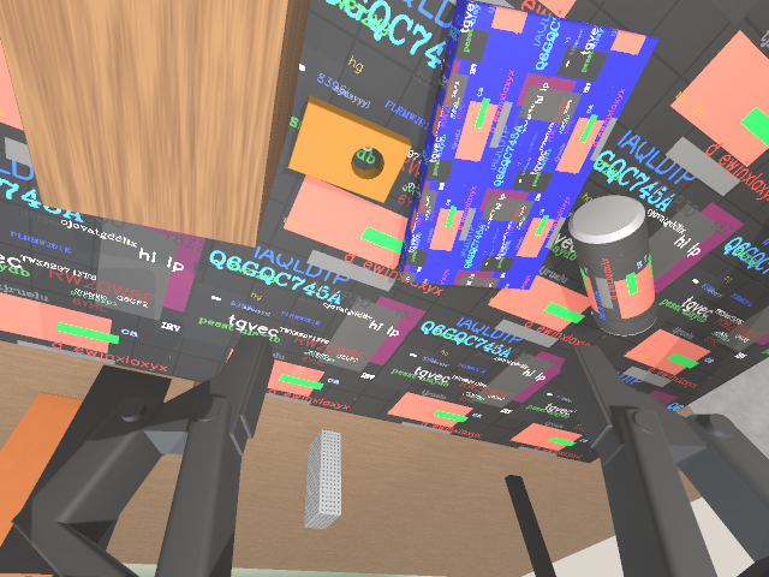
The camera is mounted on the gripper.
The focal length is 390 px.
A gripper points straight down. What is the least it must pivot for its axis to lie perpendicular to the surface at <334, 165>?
about 0 degrees
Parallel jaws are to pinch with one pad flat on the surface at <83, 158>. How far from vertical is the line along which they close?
about 0 degrees
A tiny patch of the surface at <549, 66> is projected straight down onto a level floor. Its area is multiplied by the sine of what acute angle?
about 90 degrees
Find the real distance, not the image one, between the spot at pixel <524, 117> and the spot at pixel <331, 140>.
about 5.0 inches
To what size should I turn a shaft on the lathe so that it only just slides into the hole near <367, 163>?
about 0.9 inches
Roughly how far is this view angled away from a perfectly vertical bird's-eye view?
about 41 degrees
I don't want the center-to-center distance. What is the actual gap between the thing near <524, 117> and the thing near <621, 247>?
about 0.4 inches
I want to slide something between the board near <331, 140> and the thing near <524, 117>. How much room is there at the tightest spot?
about 0.5 inches
